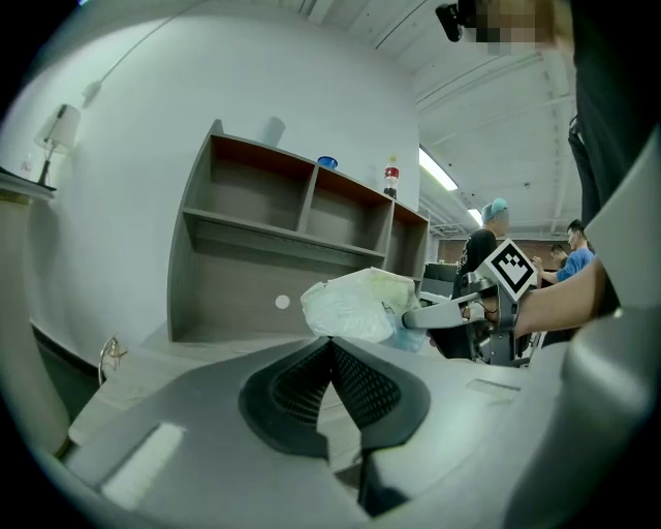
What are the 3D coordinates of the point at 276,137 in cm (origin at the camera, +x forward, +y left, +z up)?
(38.3, 16.3, 37.6)

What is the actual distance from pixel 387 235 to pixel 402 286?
38.2 centimetres

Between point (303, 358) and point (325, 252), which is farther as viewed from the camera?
point (325, 252)

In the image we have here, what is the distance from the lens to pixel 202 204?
374 millimetres

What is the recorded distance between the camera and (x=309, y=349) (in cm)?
8.7

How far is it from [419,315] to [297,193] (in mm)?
510

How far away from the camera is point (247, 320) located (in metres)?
0.467

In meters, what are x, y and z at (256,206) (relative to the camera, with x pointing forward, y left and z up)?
(0.460, 0.238, 0.181)

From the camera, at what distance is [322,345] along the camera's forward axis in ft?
0.311

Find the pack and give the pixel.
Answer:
[350, 305]

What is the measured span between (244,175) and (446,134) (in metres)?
2.491

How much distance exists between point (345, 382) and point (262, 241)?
0.470m

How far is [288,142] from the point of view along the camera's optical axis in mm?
483

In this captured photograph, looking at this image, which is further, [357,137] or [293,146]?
[357,137]

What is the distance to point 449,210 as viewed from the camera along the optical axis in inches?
133.01

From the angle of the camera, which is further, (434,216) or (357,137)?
(434,216)

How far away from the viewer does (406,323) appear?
0.653ft

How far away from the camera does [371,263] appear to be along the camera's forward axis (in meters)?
0.592
